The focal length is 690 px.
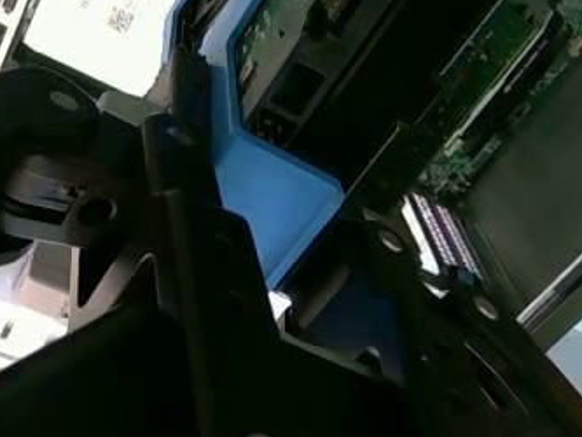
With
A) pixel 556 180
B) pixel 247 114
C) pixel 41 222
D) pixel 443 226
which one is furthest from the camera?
pixel 443 226

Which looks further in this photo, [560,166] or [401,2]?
[560,166]

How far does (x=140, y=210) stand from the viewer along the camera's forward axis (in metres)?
0.099

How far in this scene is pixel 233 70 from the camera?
0.140 meters

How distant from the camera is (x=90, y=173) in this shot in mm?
102

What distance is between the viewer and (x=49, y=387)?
0.067 meters

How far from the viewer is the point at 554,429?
103 millimetres

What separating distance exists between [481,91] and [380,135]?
0.315 m

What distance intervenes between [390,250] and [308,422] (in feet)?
0.172

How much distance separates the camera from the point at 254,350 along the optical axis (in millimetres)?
78

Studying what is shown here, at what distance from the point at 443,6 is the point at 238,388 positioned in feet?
0.237

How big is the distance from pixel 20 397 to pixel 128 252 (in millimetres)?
33

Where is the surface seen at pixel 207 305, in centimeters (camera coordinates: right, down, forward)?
(-1.0, 1.0, 7.9)

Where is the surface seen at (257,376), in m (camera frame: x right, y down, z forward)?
(-0.004, 0.017, 0.075)

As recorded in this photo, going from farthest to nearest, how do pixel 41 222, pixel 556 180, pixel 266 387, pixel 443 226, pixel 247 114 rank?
pixel 443 226, pixel 556 180, pixel 247 114, pixel 41 222, pixel 266 387

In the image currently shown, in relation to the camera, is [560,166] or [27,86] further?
[560,166]

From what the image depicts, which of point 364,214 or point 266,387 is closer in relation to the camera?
point 266,387

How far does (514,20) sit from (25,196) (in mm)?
378

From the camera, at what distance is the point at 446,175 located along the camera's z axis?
1.748ft

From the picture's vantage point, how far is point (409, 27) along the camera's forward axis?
115 mm

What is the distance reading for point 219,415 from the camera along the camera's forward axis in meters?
0.067

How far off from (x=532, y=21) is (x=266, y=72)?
32.6 cm

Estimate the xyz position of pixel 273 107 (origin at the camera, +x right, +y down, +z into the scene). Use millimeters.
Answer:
(-3, -20, 124)
